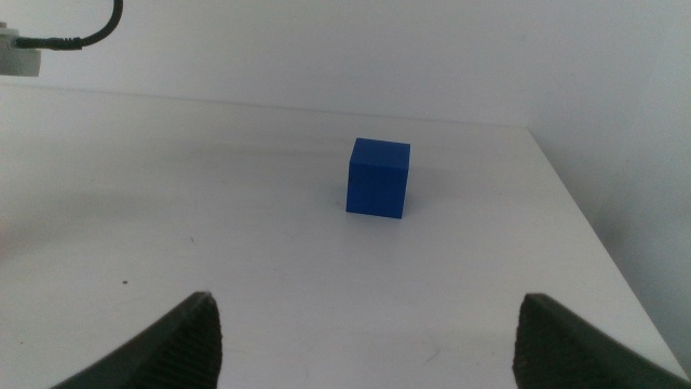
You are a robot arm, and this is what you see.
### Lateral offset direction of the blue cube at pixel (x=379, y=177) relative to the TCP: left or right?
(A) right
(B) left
A

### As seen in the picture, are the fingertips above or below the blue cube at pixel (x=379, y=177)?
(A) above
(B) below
B

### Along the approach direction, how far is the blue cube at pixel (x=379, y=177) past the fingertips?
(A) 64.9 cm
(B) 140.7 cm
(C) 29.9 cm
C

